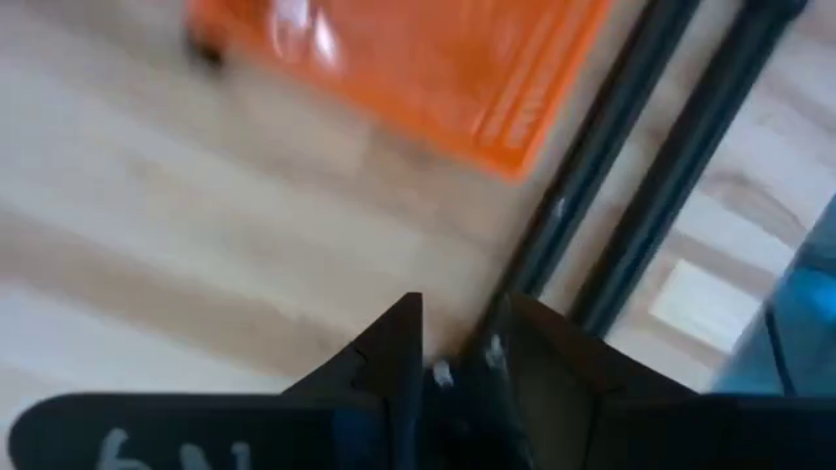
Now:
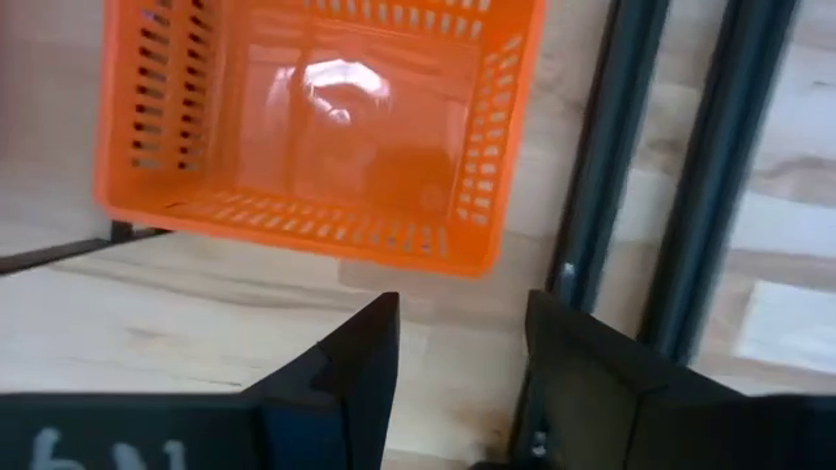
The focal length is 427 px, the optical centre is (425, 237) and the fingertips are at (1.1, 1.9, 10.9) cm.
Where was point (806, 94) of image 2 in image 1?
[755, 126]
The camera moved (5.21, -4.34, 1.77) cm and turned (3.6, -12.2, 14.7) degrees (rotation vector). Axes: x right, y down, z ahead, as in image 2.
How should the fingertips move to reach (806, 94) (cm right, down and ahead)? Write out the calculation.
In image 1: (755, 126)
Lens distortion: small
Corrected for the turn = (755, 126) rotated by (-3.6, 12.2, -14.7) degrees = (872, 26)
Parallax in y = 26 - 94 = -68 px
Pixels from centre = 26 - 237 = -211 px
Depth = (focal length · move down - pixels from centre · move ahead) / parallax = (427 · (-4.34) - (-211) · 1.77) / (-68) = (-1853.18 - (-373.47)) / (-68) = -1479.71 / (-68) = 21.8 cm
Right of the camera ≈ 19.7 cm
Down from the camera ≈ -7.4 cm
Offset = (right, down, depth) - fingertips = (19.7, -7.4, 21.8) - (1.1, 1.9, 10.9) = (18.6, -9.3, 10.9) cm
Between the fingers? no
